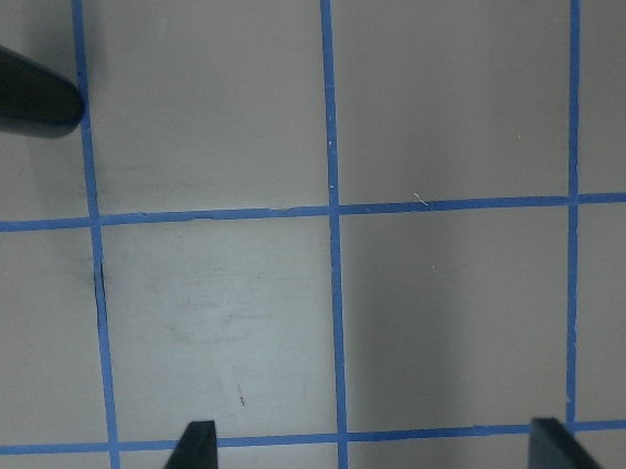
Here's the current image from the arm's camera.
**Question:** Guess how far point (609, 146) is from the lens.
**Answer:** about 50.0 centimetres

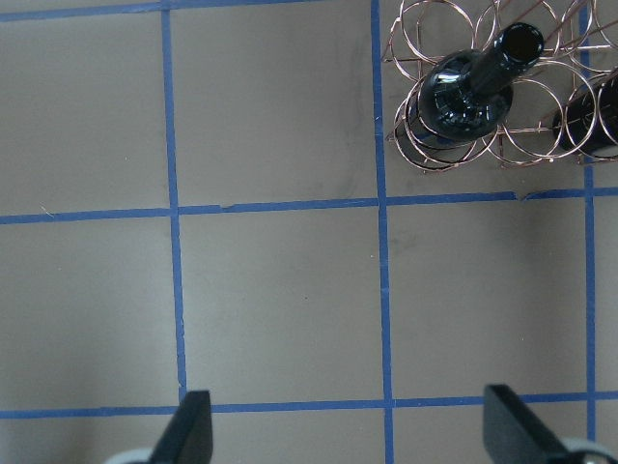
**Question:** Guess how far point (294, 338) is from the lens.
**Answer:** about 53.1 centimetres

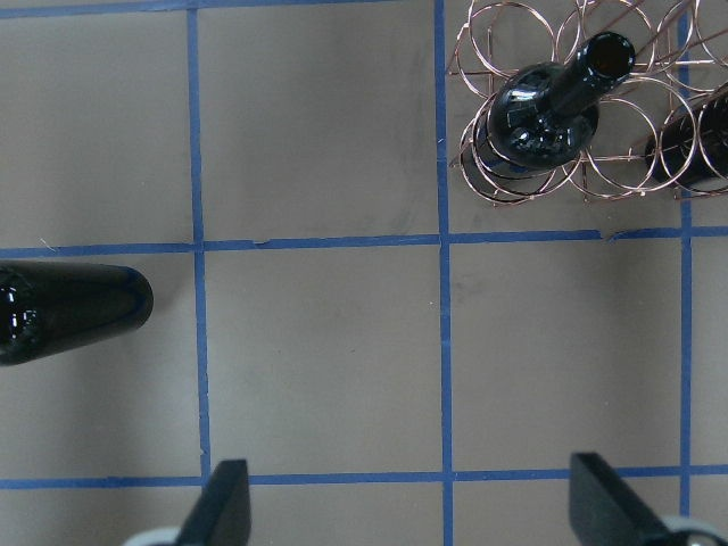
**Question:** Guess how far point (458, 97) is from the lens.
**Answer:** about 51.5 centimetres

